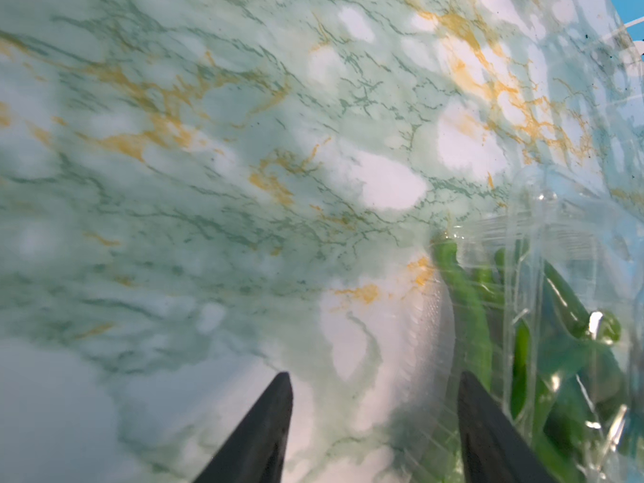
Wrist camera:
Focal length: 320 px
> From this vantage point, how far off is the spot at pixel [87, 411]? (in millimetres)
Approximately 99 millimetres.
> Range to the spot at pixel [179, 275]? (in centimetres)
Approximately 10.8 centimetres.
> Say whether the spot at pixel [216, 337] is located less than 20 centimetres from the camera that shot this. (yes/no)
Yes.
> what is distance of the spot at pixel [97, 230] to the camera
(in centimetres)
Approximately 9.9 centimetres.
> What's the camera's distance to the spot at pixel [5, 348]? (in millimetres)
Approximately 93 millimetres.
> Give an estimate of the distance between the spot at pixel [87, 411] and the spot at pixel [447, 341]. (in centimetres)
Approximately 13.9 centimetres.
